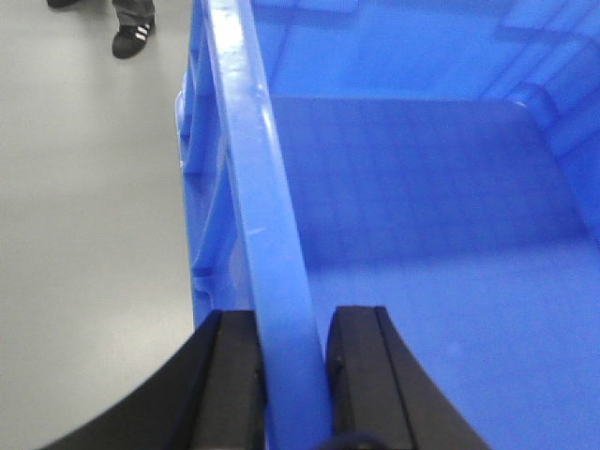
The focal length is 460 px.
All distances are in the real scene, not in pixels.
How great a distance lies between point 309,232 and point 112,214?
3.760ft

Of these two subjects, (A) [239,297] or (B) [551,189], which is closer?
(A) [239,297]

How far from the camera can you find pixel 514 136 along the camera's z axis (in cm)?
41.0

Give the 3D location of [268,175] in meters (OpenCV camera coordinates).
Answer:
(-0.007, -0.009, 0.152)

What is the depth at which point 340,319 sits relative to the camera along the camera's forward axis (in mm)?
105

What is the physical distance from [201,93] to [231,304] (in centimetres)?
11.3

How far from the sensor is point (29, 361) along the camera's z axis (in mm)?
1142

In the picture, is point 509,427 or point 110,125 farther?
point 110,125

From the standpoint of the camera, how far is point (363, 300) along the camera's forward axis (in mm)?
304

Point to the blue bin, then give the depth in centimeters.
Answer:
(422, 234), 34.3 centimeters

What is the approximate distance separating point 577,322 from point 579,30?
0.713 ft

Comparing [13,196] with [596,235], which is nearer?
[596,235]

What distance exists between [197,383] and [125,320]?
4.043 ft

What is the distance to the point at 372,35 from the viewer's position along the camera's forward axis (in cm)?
32.6

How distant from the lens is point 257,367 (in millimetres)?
98

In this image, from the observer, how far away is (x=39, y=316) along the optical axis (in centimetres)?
118.2

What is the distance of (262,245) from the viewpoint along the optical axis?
0.135 metres

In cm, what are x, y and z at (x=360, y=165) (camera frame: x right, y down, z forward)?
(5.6, -3.0, 36.0)
